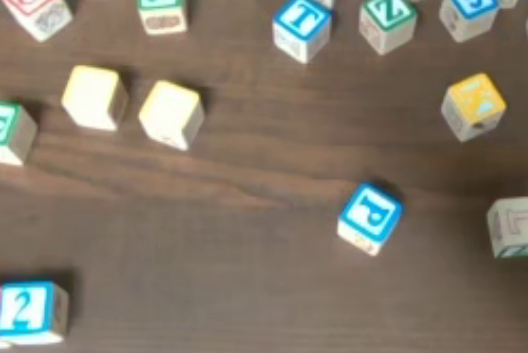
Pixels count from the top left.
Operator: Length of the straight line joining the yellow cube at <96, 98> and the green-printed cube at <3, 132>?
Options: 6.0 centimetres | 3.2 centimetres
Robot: 6.0 centimetres
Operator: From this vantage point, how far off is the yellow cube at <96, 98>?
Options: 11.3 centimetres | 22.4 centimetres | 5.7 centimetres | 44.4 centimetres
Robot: 44.4 centimetres
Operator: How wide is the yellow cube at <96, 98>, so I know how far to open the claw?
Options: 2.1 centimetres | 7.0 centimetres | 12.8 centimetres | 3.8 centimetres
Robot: 3.8 centimetres
